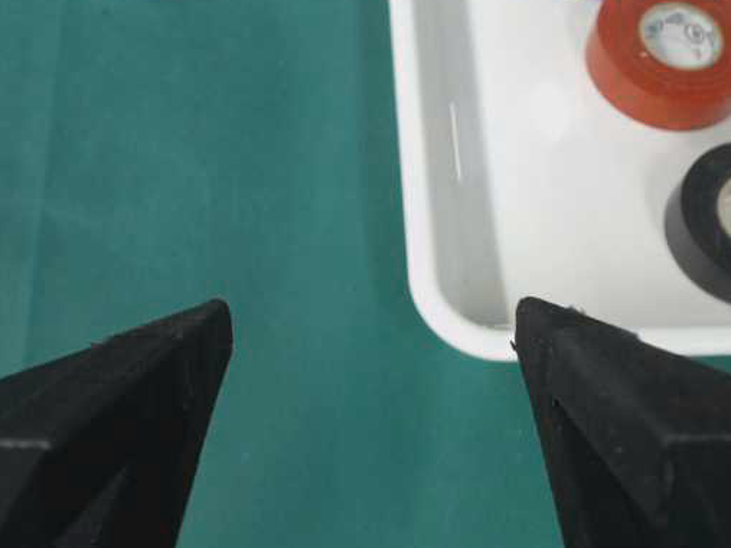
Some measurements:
Q1. please estimate depth for the point at (671, 485)
[a] 0.087 meters
[b] 0.378 meters
[c] 0.041 meters
[d] 0.181 meters
A1. a

Q2. Along the optical axis, what's the offset from the point at (167, 351) to the point at (498, 532)?
[a] 0.877 meters
[b] 0.416 meters
[c] 1.852 meters
[d] 0.197 meters
A2. d

Q3. What is the depth value of the point at (434, 107)?
[a] 0.371 meters
[b] 0.232 meters
A3. a

Q4. Say the depth of the point at (668, 221).
[a] 0.376 meters
[b] 0.792 meters
A4. a

Q5. Find the distance between the point at (710, 492) and the camera.
[a] 0.044 meters
[b] 0.024 meters
[c] 0.079 meters
A5. c

Q6. Compute the depth of the point at (368, 305) in camera coordinates.
[a] 0.122 meters
[b] 0.358 meters
[c] 0.209 meters
A6. b

